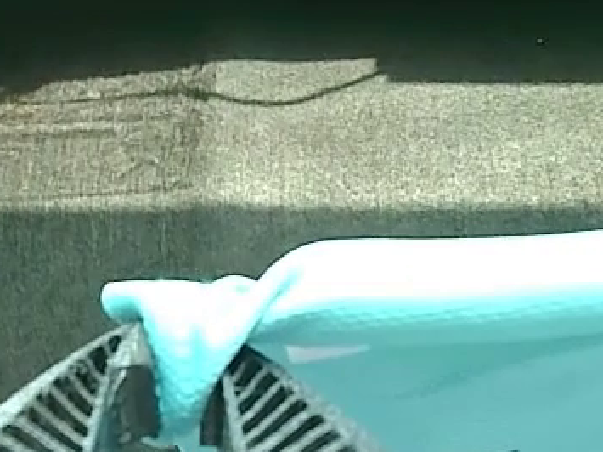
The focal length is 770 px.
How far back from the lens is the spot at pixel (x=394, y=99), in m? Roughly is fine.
0.35 metres.
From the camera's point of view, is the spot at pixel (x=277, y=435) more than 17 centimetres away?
No.
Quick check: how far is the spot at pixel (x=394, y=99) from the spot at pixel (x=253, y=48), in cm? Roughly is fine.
7 centimetres.
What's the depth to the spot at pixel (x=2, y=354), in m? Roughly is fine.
0.33 metres.
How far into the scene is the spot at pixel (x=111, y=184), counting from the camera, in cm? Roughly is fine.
35 centimetres.
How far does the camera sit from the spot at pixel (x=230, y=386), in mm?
115 millimetres.
